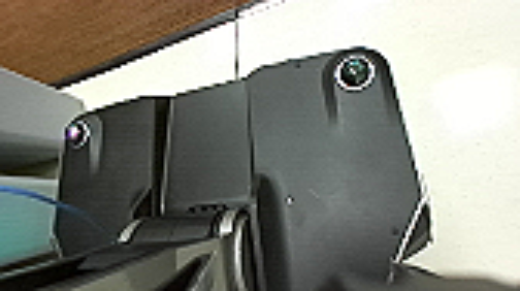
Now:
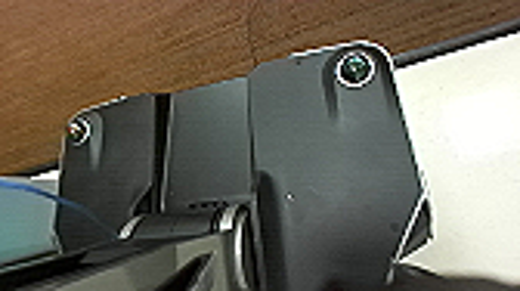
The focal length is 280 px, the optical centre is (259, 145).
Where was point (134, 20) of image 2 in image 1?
[133, 21]
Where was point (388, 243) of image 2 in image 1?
[388, 246]
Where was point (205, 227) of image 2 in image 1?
[205, 230]
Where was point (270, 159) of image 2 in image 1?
[270, 162]
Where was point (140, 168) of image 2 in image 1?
[140, 171]
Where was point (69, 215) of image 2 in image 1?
[69, 219]
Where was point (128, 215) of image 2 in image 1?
[128, 218]
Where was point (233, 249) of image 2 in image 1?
[233, 251]
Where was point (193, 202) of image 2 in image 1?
[193, 205]
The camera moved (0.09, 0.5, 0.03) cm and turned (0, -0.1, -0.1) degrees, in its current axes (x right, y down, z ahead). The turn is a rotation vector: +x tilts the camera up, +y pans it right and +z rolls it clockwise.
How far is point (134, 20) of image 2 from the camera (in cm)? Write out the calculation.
In image 1: (133, 21)
Lens distortion: small
With the camera's turn undone = (133, 21) rotated by (0, 0.1, 0.1) degrees = (134, 21)
Shift in y = 21 - 20 = 1 px, too small to triangulate
Estimated depth ≈ 89.9 cm
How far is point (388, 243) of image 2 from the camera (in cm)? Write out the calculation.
In image 1: (388, 246)
Lens distortion: small
With the camera's turn undone = (388, 246) rotated by (0, 0.1, 0.1) degrees = (388, 246)
Shift in y = 246 - 243 = 3 px, too small to triangulate
Estimated depth ≈ 36.9 cm
